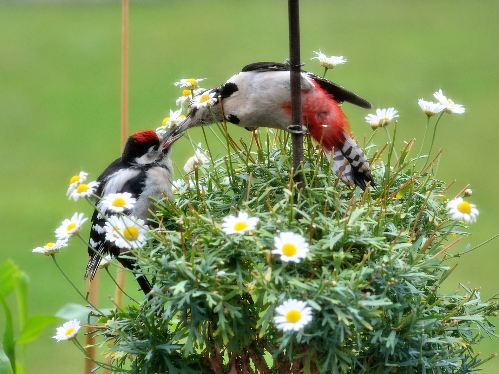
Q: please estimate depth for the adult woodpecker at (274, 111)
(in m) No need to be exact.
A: 0.80 m
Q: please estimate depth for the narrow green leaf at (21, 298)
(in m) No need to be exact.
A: 0.99 m
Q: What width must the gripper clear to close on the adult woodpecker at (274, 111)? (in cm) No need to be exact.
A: 6 cm
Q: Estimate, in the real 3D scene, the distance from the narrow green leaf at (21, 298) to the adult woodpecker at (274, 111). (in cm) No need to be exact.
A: 41 cm
